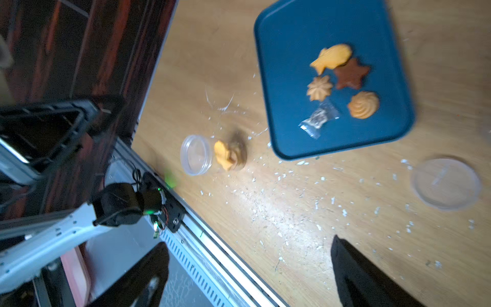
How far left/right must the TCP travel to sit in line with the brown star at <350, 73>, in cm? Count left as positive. -16.3
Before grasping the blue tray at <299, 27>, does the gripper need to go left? no
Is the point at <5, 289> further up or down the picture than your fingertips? down
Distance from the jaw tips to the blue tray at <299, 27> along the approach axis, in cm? 34.1
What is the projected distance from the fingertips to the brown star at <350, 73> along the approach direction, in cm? 24.1
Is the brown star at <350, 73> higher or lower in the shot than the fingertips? higher
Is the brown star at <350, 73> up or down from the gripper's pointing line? up
